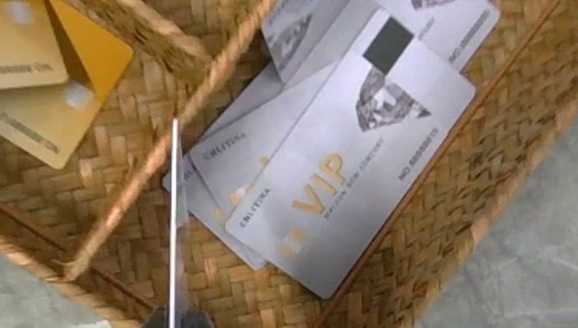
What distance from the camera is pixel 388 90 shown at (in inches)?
10.80

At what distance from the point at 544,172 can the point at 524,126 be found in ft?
0.20

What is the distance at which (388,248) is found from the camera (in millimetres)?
273

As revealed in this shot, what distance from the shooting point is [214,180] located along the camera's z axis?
0.26m

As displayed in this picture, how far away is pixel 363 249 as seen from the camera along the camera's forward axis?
277 mm

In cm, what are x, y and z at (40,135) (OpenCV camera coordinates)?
(-9.3, -1.1, 24.4)

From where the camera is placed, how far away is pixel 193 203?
0.853ft

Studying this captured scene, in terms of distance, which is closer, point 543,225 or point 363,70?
point 363,70

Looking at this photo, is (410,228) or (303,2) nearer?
(303,2)

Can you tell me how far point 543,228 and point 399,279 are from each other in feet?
0.28

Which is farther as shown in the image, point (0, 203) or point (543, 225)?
point (543, 225)

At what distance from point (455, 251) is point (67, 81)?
145 millimetres

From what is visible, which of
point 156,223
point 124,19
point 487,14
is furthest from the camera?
point 487,14

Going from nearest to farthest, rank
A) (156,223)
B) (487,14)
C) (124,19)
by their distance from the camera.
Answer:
1. (124,19)
2. (156,223)
3. (487,14)

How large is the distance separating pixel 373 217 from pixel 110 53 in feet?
0.40

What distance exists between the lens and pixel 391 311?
0.24 metres

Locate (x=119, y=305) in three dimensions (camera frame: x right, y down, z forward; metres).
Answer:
(-0.056, 0.047, 0.214)

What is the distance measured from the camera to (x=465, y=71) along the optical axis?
287 mm

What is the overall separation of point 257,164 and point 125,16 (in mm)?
77

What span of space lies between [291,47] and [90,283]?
0.11m

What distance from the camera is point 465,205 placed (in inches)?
9.67

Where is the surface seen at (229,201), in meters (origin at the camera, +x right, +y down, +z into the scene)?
(-0.024, 0.015, 0.262)

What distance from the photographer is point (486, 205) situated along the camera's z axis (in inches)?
9.10
